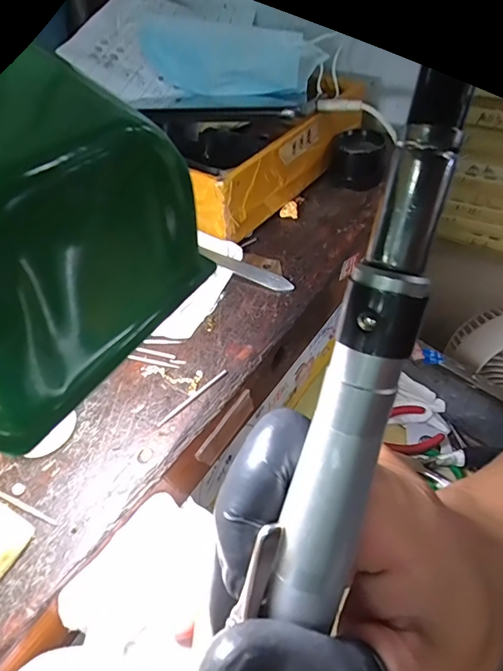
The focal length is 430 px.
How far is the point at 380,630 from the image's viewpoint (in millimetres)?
119

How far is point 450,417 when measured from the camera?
464mm

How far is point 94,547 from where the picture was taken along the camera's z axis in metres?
0.18

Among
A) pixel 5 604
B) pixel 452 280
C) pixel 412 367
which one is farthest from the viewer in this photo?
pixel 452 280

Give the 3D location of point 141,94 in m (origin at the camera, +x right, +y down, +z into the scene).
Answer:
(-0.097, -0.211, 0.375)

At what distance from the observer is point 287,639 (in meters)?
0.10

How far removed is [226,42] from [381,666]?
1.199 ft

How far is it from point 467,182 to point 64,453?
0.56 metres

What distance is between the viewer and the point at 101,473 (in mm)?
196

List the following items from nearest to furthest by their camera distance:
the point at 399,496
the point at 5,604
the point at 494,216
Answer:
the point at 399,496
the point at 5,604
the point at 494,216

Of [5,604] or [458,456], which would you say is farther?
[458,456]

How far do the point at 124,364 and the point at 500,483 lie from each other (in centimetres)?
20.5

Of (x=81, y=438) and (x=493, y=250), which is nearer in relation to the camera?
(x=81, y=438)

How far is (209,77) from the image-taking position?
0.34 meters

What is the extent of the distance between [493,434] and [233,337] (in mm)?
340

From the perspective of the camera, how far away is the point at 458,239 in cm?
61.2

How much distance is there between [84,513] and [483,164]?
1.858 feet

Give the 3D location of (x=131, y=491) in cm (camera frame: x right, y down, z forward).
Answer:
(-5.3, 6.9, 18.9)

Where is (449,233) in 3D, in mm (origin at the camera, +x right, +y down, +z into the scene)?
(280, -145, 606)

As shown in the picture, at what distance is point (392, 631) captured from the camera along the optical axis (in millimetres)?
120

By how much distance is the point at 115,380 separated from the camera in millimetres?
230

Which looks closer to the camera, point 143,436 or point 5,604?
point 5,604

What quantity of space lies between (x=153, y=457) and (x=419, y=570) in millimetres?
124
